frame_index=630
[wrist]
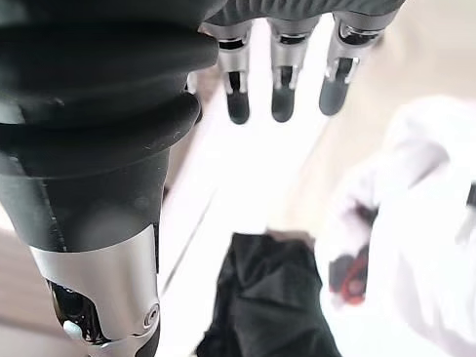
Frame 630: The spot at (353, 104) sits 491 millimetres from the camera.
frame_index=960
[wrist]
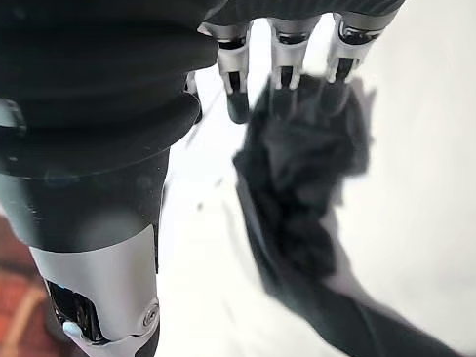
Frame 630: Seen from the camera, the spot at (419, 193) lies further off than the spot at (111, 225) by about 156 millimetres.
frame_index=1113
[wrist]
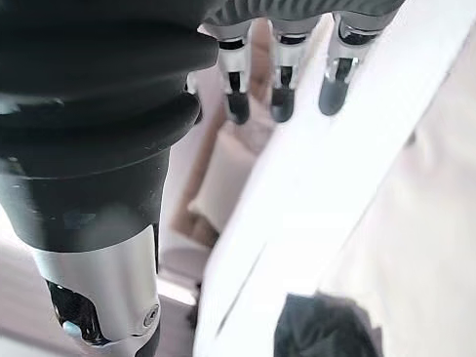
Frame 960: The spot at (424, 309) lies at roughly 313 millimetres from the camera.
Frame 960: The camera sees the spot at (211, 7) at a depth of 63 millimetres.
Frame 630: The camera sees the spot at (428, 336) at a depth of 203 millimetres.
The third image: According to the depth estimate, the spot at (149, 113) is 61 millimetres from the camera.
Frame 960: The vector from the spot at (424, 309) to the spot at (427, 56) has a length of 274 millimetres.
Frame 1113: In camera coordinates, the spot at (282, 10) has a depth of 97 millimetres.
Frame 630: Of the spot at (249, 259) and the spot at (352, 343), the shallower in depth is the spot at (352, 343).
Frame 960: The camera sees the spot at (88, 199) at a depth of 61 millimetres.
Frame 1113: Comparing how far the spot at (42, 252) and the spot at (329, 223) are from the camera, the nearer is the spot at (42, 252).
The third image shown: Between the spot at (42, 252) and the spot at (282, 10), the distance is 92 millimetres.
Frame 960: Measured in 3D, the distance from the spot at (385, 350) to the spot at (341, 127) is 252 millimetres.
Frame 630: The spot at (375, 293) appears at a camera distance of 230 millimetres.
